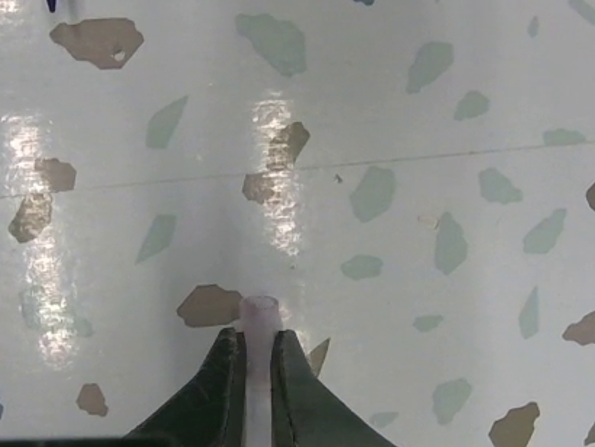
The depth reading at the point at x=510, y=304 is 16.9 centimetres.
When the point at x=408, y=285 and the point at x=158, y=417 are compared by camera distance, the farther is the point at x=408, y=285.
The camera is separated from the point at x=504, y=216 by 16.5 centimetres.
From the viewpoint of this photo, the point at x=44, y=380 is 14.5 centimetres away.
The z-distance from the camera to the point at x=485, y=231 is 16.5 centimetres.
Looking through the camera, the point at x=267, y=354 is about 15.6 centimetres away.
